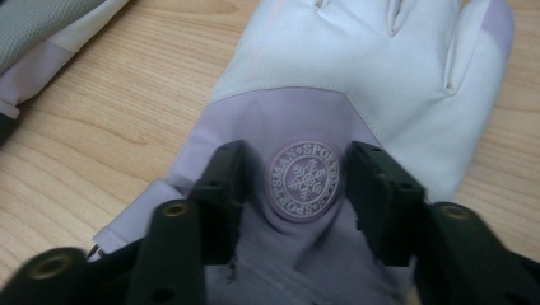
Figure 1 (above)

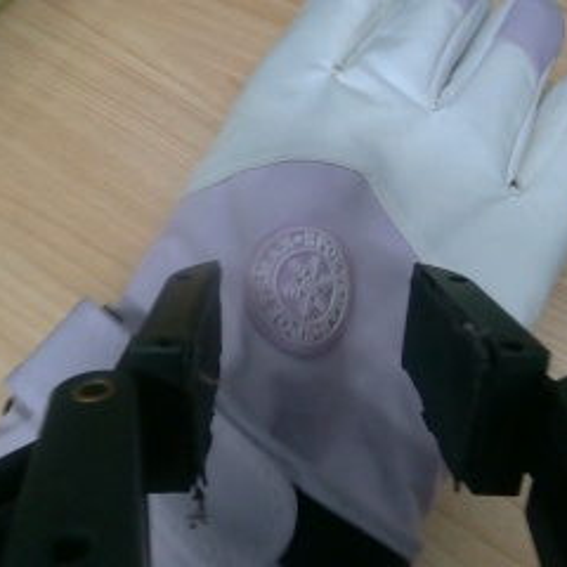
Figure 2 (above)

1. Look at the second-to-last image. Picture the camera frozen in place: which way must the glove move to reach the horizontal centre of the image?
left
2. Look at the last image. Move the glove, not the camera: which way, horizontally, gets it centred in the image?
left
